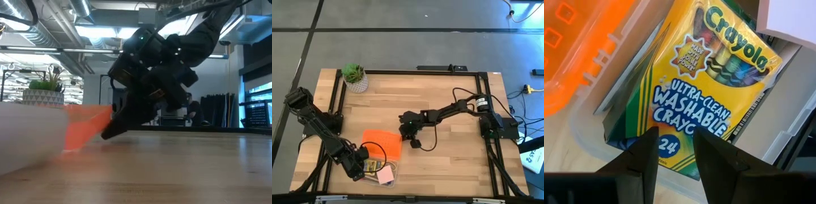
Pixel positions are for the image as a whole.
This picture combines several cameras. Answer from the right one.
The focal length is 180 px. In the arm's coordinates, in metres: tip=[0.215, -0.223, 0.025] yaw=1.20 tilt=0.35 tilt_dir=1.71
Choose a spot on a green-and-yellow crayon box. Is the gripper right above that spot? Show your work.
Green-and-yellow crayon box: at (712, 90)
Spot straight below the gripper: (674, 136)
Gap right in the image ≈ 0.022 m
Gap up in the image ≈ 0.027 m
Image right, in the arm's axes = (cos(yaw), sin(yaw)) = (cos(1.20), sin(1.20)) = (0.362, 0.932)
Image up, in the arm's axes = (-sin(yaw), cos(yaw)) = (-0.932, 0.362)
Move = gap right × image right + gap up × image up = 0.022 × (0.362, 0.932) + 0.027 × (-0.932, 0.362) = (-0.017, 0.030) m
New position = tip + move = (0.215, -0.223) + (-0.017, 0.030) = (0.198, -0.193) m
Length of the move = √((-0.017)² + 0.030²) = 0.034 m
Lined up (within 0.02 m)? 0.034 ≥ 0.02, so no
